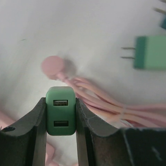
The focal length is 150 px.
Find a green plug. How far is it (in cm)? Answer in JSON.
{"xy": [60, 110], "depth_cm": 12.5}
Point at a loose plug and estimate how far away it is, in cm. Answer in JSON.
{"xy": [156, 52], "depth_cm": 17.7}
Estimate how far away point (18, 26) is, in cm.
31.1
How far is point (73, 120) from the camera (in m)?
0.126
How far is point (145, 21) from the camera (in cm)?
20.7
